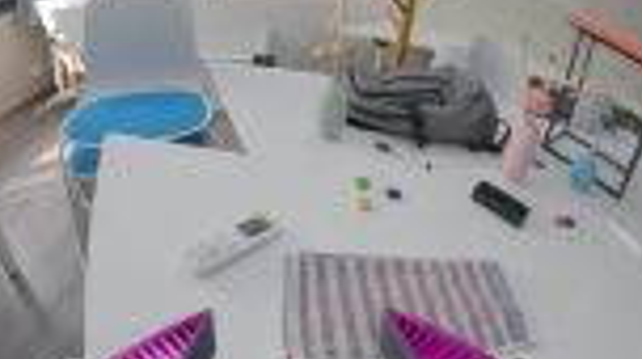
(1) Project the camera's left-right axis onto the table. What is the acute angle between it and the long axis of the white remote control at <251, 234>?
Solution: Approximately 53 degrees.
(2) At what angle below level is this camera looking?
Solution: Approximately 33 degrees.
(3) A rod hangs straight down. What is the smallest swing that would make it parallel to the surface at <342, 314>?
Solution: Approximately 88 degrees.
